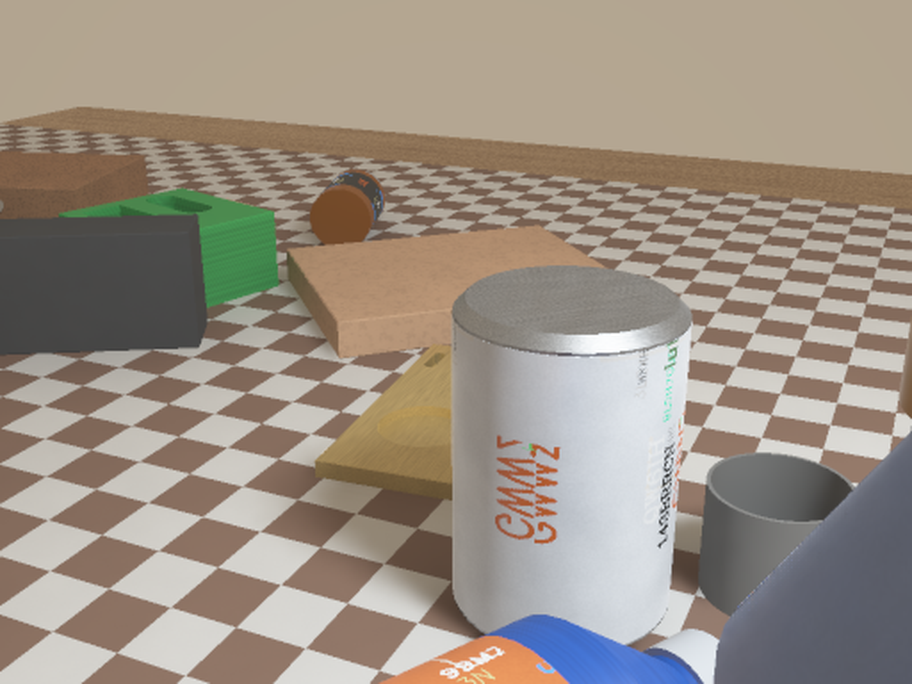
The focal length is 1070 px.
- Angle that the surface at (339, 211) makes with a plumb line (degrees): 0 degrees
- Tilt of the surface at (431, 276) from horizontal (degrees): 0 degrees
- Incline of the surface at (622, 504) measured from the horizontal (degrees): 90 degrees
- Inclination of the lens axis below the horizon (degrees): 21 degrees
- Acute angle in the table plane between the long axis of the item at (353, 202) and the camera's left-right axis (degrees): 85 degrees
